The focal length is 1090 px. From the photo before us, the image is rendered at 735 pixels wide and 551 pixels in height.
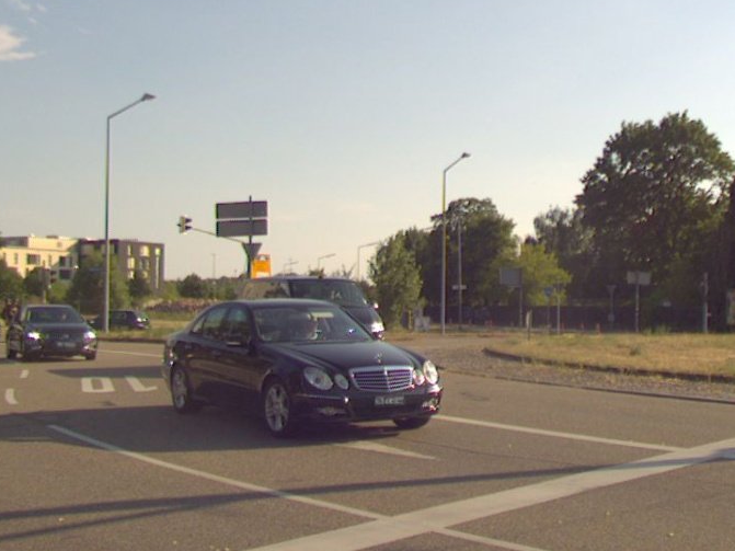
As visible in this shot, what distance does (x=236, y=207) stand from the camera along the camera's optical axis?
127 ft

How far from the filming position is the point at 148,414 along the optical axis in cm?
1383

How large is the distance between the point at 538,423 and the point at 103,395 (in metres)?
7.33

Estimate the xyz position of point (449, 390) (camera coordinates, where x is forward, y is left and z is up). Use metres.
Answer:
(17.23, -1.32, -1.76)

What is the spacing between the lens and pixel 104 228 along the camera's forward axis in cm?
4876

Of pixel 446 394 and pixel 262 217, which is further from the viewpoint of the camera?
pixel 262 217

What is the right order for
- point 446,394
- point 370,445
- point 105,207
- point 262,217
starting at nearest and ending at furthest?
point 370,445, point 446,394, point 262,217, point 105,207

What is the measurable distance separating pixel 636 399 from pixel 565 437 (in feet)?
15.1

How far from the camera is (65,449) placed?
1067 cm

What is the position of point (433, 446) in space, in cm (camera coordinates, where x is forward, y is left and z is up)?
(1057, -65, -161)

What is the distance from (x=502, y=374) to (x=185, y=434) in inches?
368

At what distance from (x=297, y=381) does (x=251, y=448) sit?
3.80ft

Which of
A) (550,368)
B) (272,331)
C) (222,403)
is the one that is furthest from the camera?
(550,368)

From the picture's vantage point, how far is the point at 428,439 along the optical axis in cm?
1124

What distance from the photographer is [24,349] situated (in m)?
28.2

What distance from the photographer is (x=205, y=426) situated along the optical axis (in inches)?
496

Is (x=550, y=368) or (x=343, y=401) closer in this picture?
(x=343, y=401)

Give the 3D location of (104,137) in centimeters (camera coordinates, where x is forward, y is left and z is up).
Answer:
(4879, 1152, 591)

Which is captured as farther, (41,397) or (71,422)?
(41,397)

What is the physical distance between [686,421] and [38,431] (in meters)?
7.39

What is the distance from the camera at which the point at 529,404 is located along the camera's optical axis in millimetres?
14769

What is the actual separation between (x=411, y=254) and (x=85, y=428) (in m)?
59.7

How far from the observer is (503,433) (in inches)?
461
